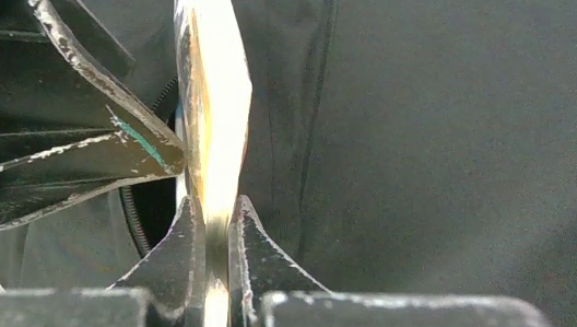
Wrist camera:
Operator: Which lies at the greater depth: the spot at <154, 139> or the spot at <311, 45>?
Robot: spot at <311, 45>
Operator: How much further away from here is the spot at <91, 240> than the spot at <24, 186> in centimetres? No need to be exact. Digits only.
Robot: 11
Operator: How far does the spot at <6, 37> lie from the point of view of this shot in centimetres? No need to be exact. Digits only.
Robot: 11
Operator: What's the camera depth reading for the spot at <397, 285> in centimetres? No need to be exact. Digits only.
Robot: 24
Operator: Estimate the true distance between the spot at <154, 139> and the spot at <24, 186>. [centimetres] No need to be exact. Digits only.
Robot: 5
